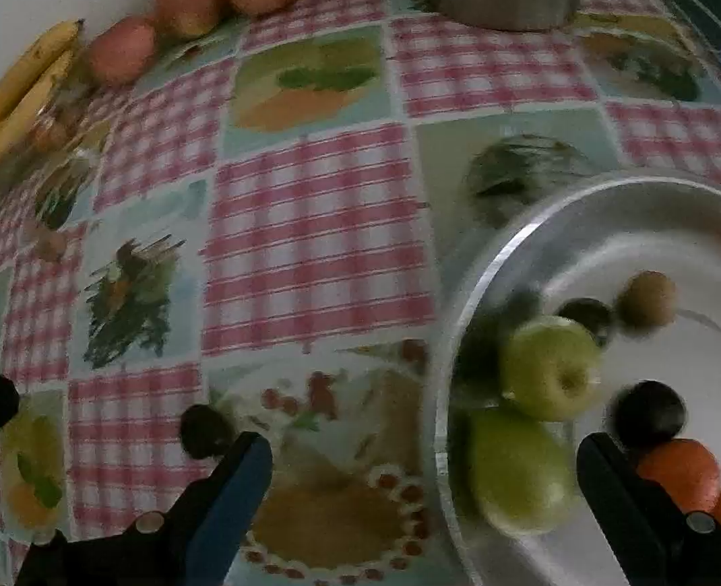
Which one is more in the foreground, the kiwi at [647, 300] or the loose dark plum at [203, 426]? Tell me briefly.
The kiwi is closer to the camera.
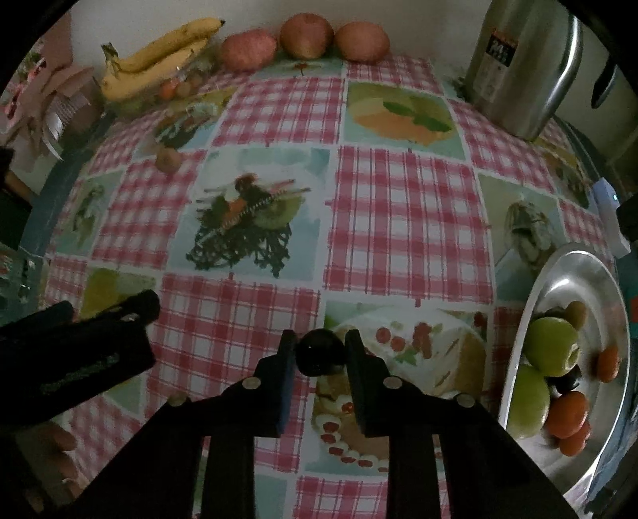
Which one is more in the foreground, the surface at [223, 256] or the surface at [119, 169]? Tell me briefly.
The surface at [223, 256] is closer to the camera.
